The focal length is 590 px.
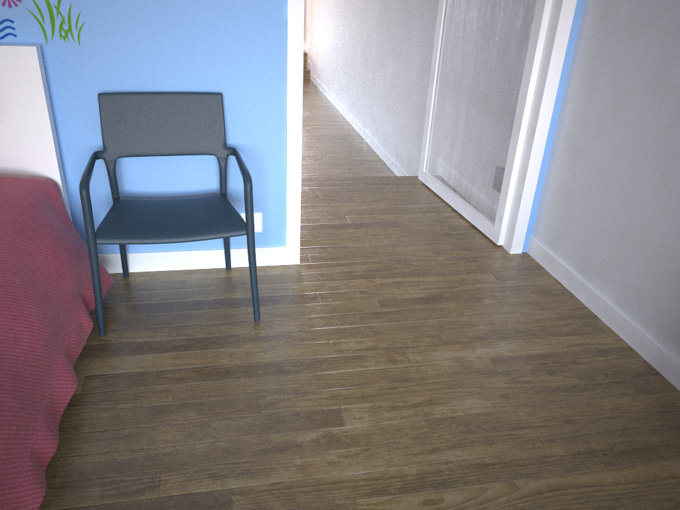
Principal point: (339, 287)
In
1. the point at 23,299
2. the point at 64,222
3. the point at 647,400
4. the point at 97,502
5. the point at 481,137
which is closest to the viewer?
the point at 97,502

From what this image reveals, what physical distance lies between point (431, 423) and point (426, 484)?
0.22 metres

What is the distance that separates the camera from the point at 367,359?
182cm

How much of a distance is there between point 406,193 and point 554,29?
1194 millimetres

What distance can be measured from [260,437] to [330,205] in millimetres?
1671

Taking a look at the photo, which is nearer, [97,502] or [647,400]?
[97,502]

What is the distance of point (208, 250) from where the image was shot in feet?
7.44

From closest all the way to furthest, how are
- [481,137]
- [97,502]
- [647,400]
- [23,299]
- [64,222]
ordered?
1. [97,502]
2. [23,299]
3. [647,400]
4. [64,222]
5. [481,137]

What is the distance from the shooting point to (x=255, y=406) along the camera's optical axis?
161 centimetres

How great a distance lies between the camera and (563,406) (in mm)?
1668

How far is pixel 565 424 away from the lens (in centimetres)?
160

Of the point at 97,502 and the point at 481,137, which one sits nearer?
the point at 97,502

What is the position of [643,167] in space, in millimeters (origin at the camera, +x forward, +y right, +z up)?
(1869, 963, 382)

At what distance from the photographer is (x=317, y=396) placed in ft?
5.42

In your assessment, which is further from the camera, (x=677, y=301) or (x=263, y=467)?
(x=677, y=301)

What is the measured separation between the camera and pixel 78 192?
2068mm

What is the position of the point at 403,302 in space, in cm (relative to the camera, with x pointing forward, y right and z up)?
(214, 23, -6)

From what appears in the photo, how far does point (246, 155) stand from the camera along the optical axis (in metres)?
2.13

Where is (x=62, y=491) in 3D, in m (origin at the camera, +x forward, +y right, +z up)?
(1.32, -0.62, -0.46)

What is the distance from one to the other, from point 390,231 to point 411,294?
59cm

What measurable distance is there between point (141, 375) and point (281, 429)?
0.47 meters

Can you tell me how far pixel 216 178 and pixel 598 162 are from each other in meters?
1.37

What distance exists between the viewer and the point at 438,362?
1.83m
